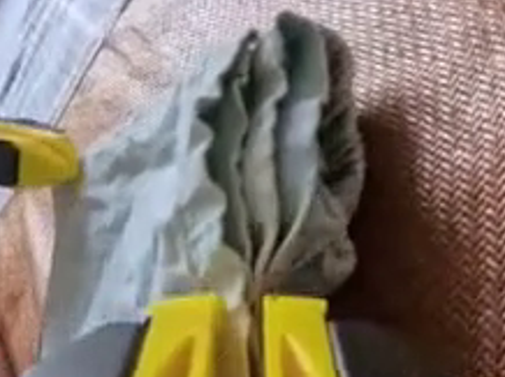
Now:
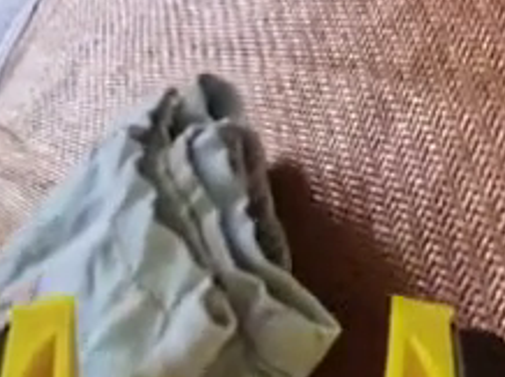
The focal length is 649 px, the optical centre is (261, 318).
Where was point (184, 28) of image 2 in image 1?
out of view
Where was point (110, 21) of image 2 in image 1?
out of view
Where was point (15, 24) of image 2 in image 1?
out of view
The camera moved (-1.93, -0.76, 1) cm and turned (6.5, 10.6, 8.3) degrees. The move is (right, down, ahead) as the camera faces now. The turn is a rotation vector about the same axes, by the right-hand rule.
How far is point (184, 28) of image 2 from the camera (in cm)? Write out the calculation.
Same point in image 1: out of view, so can't triangulate
Estimated depth ≈ 35.5 cm
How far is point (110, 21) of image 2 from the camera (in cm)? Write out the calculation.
Same point in image 1: out of view, so can't triangulate
Estimated depth ≈ 43.5 cm
